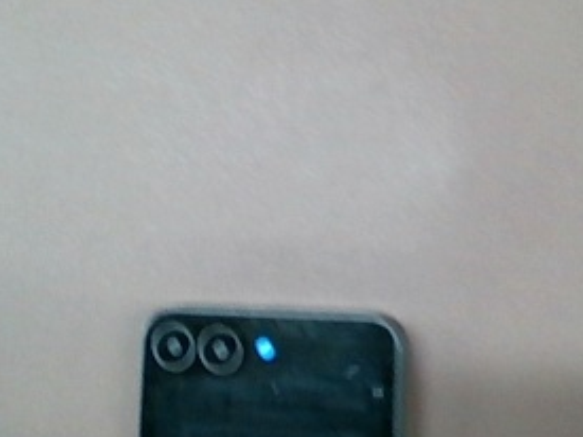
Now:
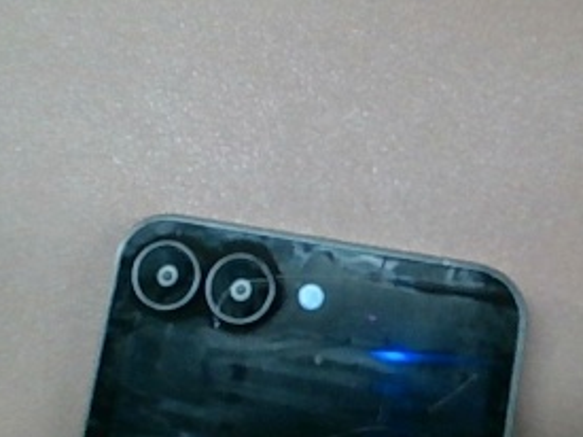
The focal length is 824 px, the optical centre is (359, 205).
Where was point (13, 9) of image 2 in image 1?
[53, 167]
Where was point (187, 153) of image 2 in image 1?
[180, 251]
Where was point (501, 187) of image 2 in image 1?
[387, 248]
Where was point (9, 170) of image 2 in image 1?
[67, 276]
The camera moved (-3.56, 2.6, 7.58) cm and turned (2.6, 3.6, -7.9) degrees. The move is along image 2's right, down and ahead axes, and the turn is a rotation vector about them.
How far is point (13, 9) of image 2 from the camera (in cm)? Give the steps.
In image 1: (53, 167)
Lens distortion: small
Corrected for the turn = (53, 167) rotated by (-2.6, -3.6, 7.9) degrees = (-1, 158)
Disparity in y = 158 − 9 = 149 px
Pixels from centre = 158 − 205 = -47 px
Depth = (focal length × move down − pixels from centre × move ahead) / disparity = (824 × 2.6 − (-47) × 7.58) / 149 = (2142.4 − (-356.26)) / 149 = 2498.66 / 149 = 16.8 cm
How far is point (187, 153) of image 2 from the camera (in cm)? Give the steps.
In image 1: (180, 251)
Lens distortion: small
Corrected for the turn = (180, 251) rotated by (-2.6, -3.6, 7.9) degrees = (117, 260)
Disparity in y = 260 − 153 = 107 px
Pixels from centre = 260 − 205 = 55 px
Depth = (focal length × move down − pixels from centre × move ahead) / disparity = (824 × 2.6 − 55 × 7.58) / 107 = (2142.4 − 416.9) / 107 = 1725.5 / 107 = 16.1 cm
